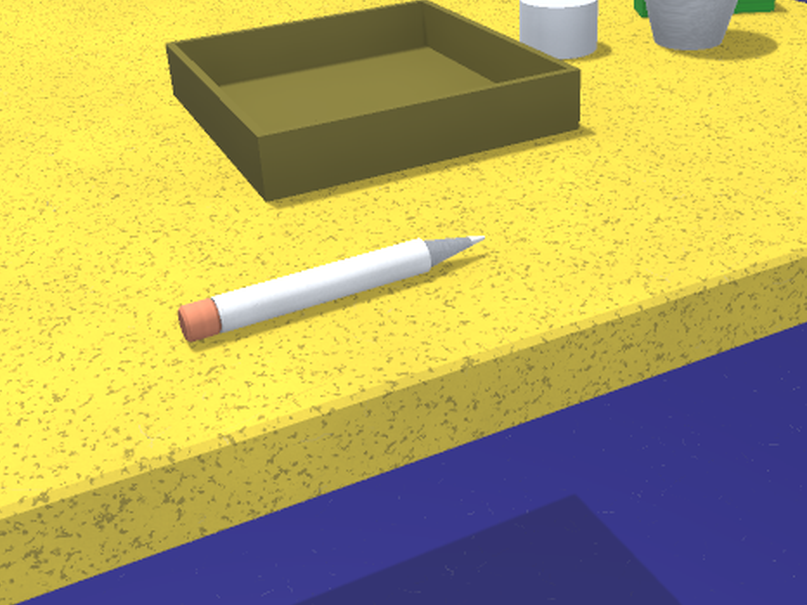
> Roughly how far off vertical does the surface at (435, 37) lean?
1 degree.
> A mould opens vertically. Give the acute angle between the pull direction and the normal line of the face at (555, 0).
1 degree.
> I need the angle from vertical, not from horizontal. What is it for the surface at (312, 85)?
90 degrees.
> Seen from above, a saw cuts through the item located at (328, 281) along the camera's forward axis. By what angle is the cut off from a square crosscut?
27 degrees.
